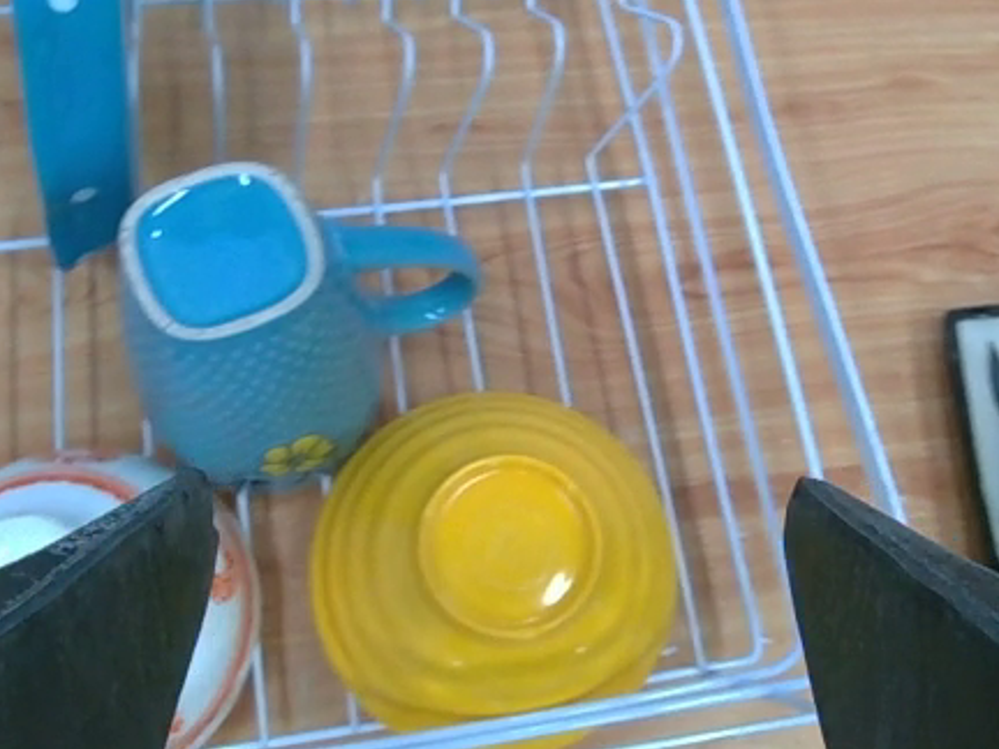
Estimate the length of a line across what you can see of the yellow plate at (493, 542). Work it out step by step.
Real size ~ 11.8 cm
Opposite edges: (313, 554), (674, 554)
Size in pixels = 674 - 313 = 361 px
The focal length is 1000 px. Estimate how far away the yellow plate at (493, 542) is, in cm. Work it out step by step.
Distance = focal length * real size / size in pixels = 1000 * 11.8 / 361 = 32.7 cm
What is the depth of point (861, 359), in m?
0.416
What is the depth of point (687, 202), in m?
0.435
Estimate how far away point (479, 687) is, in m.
0.300
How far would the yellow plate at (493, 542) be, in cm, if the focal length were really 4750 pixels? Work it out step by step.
Distance = focal length * real size / size in pixels = 4750 * 11.8 / 361 = 155.3 cm
